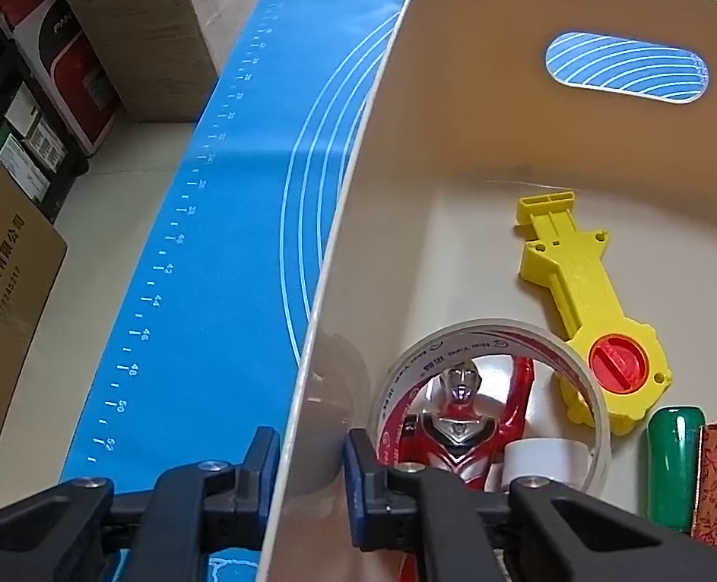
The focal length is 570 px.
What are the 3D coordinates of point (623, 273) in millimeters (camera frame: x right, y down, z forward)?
(128, -9, 254)

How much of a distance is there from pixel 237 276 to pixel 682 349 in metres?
0.219

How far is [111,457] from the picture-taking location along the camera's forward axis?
23.5 centimetres

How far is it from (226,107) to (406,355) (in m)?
0.227

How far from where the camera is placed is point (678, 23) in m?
0.202

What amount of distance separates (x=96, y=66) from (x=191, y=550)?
1.121 m

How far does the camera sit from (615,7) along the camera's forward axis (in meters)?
0.207

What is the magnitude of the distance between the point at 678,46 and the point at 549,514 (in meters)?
0.227

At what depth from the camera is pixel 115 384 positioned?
0.254 meters

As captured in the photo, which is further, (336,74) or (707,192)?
(336,74)

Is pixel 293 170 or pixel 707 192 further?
pixel 293 170

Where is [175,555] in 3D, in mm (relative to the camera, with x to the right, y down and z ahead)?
(-24, 35, 67)

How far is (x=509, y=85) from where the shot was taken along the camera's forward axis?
247 millimetres

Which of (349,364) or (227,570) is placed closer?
(349,364)

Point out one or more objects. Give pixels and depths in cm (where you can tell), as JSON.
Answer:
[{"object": "clear tape roll", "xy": [488, 395]}, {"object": "blue mat", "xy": [238, 151], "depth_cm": 32.4}, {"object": "yellow toy launcher", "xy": [580, 295], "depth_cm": 22.1}, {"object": "cream plastic bin", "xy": [464, 7], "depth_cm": 21.7}, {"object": "green handle", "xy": [675, 462], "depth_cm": 18.3}]

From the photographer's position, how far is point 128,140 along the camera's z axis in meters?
1.034

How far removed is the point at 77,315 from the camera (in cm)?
82.8

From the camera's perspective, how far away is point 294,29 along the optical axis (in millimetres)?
388
